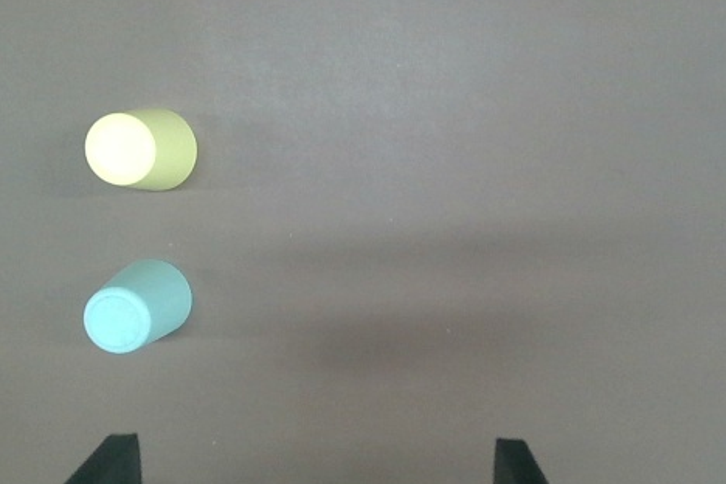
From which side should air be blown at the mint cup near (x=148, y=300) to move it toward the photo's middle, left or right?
left

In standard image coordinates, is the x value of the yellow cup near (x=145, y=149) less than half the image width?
yes

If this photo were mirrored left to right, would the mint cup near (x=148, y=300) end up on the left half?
no

